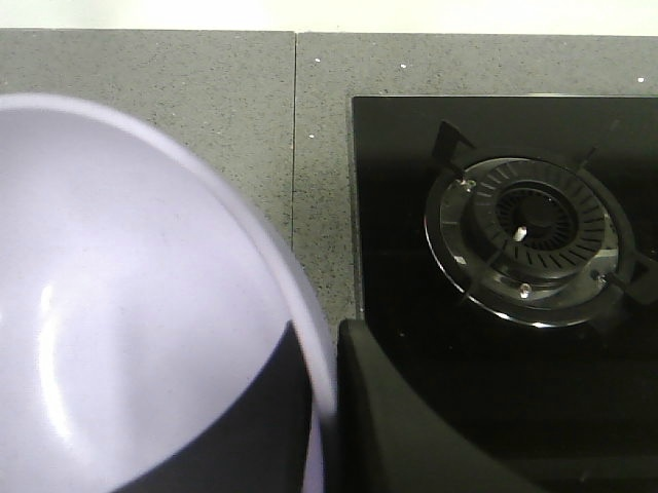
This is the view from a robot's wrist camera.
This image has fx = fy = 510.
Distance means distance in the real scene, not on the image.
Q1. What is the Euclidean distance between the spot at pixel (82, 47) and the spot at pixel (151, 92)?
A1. I'd say 11.5 centimetres.

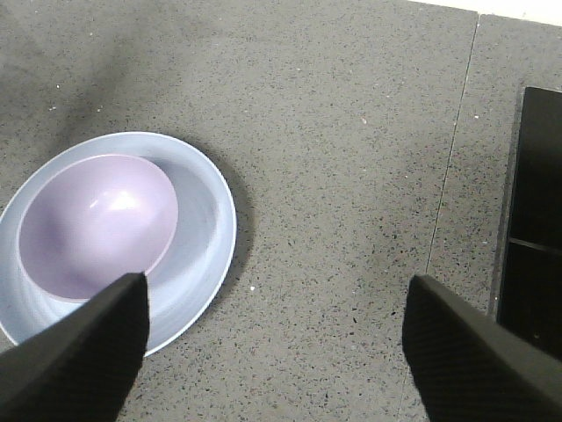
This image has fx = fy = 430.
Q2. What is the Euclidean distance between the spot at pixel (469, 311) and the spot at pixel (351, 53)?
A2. I'd say 46.5 centimetres.

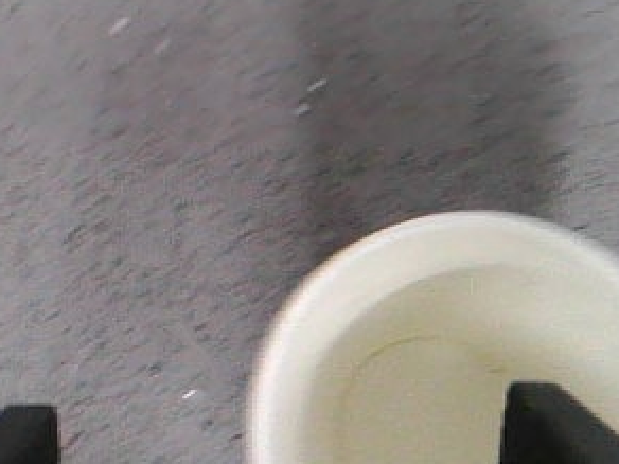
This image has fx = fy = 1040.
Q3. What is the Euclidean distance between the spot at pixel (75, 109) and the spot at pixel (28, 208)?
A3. I'd say 3.8 centimetres.

